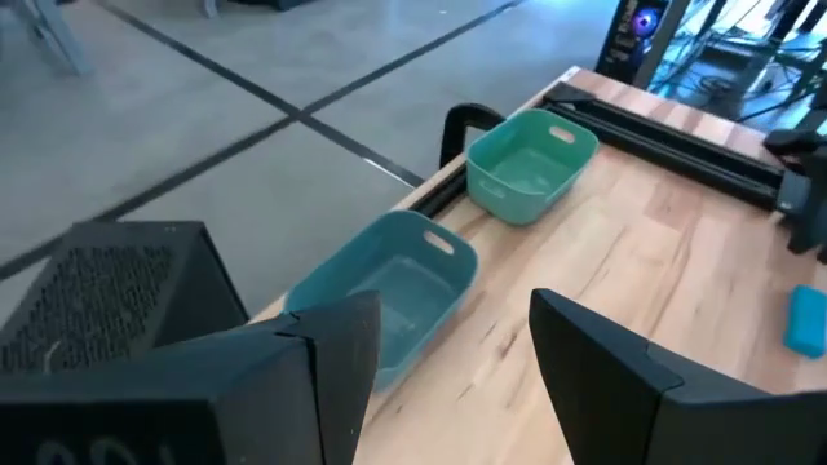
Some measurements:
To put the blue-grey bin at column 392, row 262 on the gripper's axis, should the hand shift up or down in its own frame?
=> down
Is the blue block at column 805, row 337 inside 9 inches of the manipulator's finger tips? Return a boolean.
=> false
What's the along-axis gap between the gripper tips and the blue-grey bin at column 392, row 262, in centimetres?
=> 29.0 centimetres
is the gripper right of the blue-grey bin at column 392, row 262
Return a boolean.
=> true
